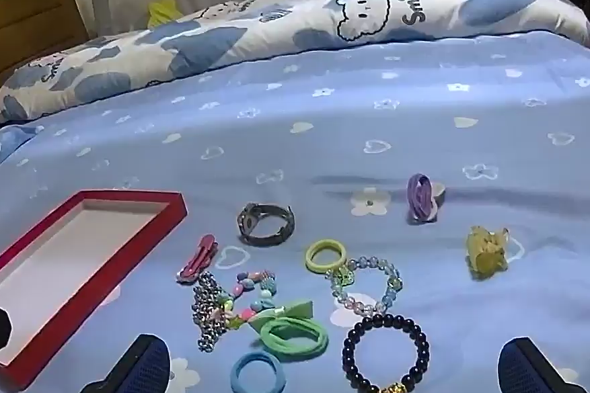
Is pulling the green scrunchie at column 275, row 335 to the left in the photo a way to move it away from the yellow clip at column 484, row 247?
Answer:
yes
If this photo were rotated 90 degrees clockwise, would the yellow clip end up nearer the top or bottom?
Answer:
bottom
